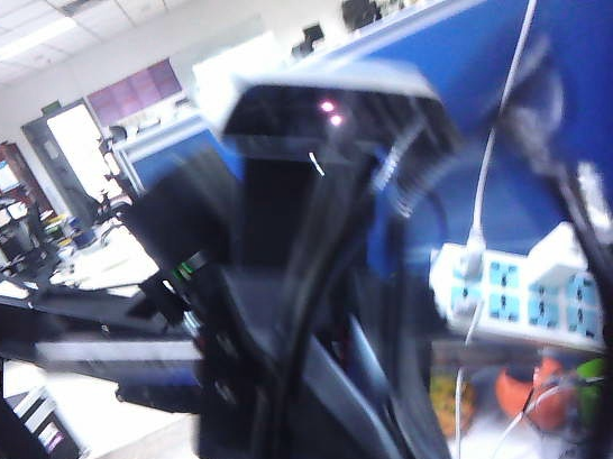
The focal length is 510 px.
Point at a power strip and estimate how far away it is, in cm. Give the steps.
Location: (521, 309)
Endpoints: (511, 339), (525, 257)
Size in the image = sqrt((525 - 511)^2 + (339 - 257)^2) = 83 px
True size: about 9.9 cm
Depth = focal length * true size / size in the image = 510 * 9.9 / 83 = 60.8 cm
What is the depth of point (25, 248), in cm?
598.8
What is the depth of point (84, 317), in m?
0.31
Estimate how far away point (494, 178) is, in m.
0.60
